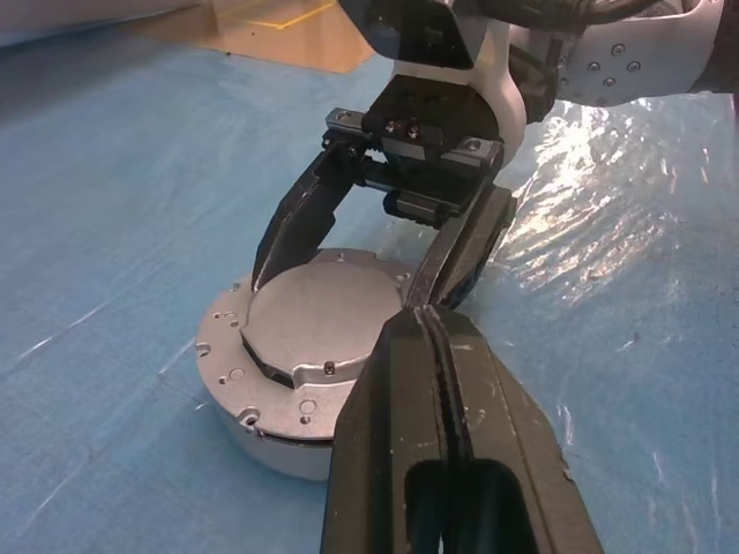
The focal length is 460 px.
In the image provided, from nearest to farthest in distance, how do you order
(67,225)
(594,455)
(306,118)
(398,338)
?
(398,338), (594,455), (67,225), (306,118)

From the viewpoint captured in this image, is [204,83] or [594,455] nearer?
[594,455]

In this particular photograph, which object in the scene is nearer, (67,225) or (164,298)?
(164,298)

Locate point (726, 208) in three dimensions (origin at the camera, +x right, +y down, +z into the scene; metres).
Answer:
(0.230, -0.048, 0.288)

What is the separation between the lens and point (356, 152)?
19.7cm

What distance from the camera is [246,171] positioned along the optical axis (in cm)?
32.9

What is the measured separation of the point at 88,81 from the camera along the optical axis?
1.504 feet

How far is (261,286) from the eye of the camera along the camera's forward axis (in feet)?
0.58

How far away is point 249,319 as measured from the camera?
16.3 cm

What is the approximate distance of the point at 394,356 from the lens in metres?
0.07

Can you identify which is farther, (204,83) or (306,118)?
(204,83)

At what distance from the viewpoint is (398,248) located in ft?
0.86

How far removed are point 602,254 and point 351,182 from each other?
0.15 m

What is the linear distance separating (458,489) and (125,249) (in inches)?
10.39

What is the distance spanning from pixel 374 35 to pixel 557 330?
0.502ft

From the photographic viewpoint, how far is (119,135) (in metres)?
0.37

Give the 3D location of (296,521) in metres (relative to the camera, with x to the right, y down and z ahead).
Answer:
(-0.026, 0.084, 0.158)

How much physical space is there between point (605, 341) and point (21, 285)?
30.7cm

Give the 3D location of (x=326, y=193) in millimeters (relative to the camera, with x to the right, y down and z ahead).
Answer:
(-18, -38, 195)

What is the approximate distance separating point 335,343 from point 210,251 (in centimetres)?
14.5

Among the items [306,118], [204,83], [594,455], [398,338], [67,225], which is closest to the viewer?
[398,338]

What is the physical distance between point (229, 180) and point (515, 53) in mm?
206

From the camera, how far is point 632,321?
22.1 centimetres
